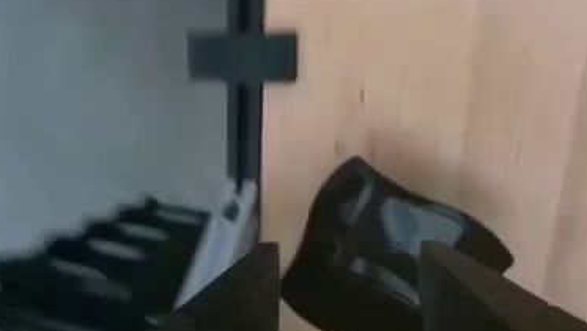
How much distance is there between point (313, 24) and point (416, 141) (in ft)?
0.25

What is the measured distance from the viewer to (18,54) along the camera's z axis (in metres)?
1.14

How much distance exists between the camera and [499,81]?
0.757 feet

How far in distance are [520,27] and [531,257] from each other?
0.11m

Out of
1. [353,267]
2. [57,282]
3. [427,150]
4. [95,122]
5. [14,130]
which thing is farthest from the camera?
[14,130]

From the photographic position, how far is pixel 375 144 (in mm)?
257

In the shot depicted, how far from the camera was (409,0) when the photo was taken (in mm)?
236

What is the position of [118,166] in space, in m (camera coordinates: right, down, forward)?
(-0.381, 0.003, 1.124)

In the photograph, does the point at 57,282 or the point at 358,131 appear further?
the point at 57,282

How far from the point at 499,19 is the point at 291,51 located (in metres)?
0.10

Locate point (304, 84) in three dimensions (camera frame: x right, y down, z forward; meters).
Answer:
(0.006, -0.041, 0.263)

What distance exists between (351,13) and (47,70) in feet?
3.42

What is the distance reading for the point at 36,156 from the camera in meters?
1.20

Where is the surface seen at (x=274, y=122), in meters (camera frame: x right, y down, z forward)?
(-0.010, -0.023, 0.273)

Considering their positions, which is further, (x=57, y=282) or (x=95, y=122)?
(x=95, y=122)

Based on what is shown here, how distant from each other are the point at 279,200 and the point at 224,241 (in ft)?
0.12

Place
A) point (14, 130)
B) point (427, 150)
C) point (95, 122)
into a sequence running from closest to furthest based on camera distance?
1. point (427, 150)
2. point (95, 122)
3. point (14, 130)

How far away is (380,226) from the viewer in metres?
0.26

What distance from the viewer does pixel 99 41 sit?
3.430ft

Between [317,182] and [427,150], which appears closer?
[427,150]

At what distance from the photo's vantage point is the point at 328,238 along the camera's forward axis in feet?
0.89

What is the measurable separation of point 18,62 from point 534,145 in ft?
3.89

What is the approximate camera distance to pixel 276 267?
0.295ft
